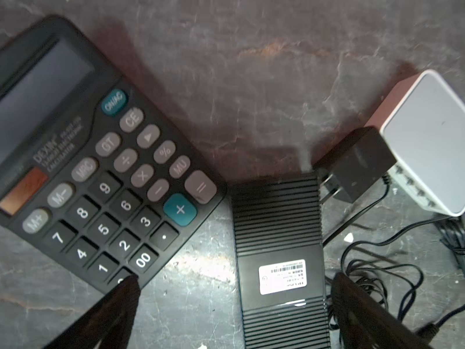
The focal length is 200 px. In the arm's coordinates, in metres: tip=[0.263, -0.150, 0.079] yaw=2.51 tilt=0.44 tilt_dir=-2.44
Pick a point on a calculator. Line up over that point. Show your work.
Calculator: pixel (79, 169)
Spot straight below the gripper: (223, 234)
Offset right in the picture ≈ -0.094 m
Offset up in the picture ≈ 0.053 m
Picture right, in the arm's axes = (cos(yaw), sin(yaw)) = (cos(2.51), sin(2.51)) = (-0.807, 0.590)
Picture up, in the arm's axes = (-sin(yaw), cos(yaw)) = (-0.590, -0.807)
Move = offset right * picture right + offset up * picture up = -0.094 * (-0.807, 0.590) + 0.053 * (-0.590, -0.807) = (0.045, -0.098) m
Target = tip + move = (0.263, -0.150) + (0.045, -0.098) = (0.308, -0.248) m
Length of the move = sqrt(0.045^2 + (-0.098)^2) = 0.108 m
Lined up to begin with (within 0.02 m)? 0.108 >= 0.02, so no
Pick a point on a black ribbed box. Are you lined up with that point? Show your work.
Black ribbed box: pixel (281, 230)
Spot straight below the gripper: (223, 234)
Offset right in the picture ≈ 0.041 m
Offset up in the picture ≈ 0.010 m
Picture right, in the arm's axes = (cos(yaw), sin(yaw)) = (cos(2.51), sin(2.51)) = (-0.807, 0.590)
Picture up, in the arm's axes = (-sin(yaw), cos(yaw)) = (-0.590, -0.807)
Move = offset right * picture right + offset up * picture up = 0.041 * (-0.807, 0.590) + 0.010 * (-0.590, -0.807) = (-0.039, 0.016) m
Target = tip + move = (0.263, -0.150) + (-0.039, 0.016) = (0.224, -0.134) m
Length of the move = sqrt((-0.039)^2 + 0.016^2) = 0.042 m
Lined up (within 0.02 m)? 0.042 >= 0.02, so no
